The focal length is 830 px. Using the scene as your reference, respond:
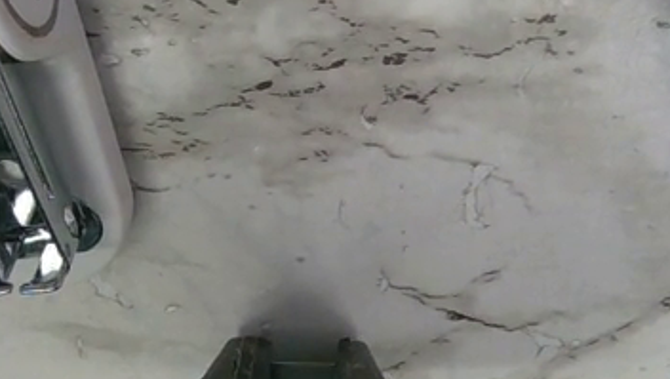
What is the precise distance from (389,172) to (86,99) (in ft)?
0.153

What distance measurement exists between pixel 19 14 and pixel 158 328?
6.8cm

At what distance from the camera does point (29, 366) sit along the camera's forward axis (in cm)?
15.2

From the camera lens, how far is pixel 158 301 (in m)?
0.144

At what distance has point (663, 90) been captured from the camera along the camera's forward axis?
0.405 feet

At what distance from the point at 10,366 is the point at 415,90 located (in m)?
0.091

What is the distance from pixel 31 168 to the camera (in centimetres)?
11.0

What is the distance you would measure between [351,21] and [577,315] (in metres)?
0.067

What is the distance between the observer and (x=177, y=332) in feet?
0.484

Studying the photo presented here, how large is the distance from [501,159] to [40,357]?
0.296 feet

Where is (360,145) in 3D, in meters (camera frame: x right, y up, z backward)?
(0.004, 0.006, -0.128)

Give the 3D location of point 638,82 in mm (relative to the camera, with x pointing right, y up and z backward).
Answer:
(45, 16, -123)

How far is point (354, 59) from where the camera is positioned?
0.397ft

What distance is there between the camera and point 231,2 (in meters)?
0.117

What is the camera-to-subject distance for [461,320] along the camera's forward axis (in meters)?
0.146

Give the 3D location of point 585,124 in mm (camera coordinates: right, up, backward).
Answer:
(38, 10, -126)

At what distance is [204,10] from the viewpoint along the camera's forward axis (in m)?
0.117

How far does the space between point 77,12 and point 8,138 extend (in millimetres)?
21
